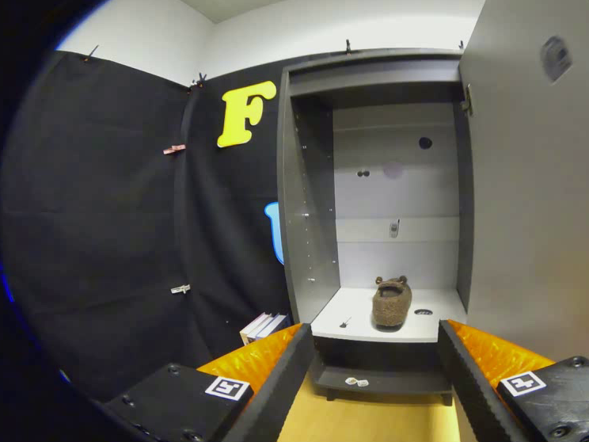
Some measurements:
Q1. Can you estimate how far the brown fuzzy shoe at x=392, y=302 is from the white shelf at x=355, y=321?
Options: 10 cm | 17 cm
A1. 10 cm

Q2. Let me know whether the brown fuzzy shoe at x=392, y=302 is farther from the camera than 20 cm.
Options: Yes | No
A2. Yes

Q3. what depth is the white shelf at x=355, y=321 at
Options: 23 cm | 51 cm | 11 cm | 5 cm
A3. 51 cm

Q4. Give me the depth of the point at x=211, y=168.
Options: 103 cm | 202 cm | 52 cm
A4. 103 cm

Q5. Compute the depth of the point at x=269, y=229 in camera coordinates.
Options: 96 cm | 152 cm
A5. 96 cm

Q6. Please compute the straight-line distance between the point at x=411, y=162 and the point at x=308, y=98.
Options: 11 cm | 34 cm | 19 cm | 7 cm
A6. 34 cm

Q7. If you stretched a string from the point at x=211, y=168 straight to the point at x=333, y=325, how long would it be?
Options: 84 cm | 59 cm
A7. 84 cm

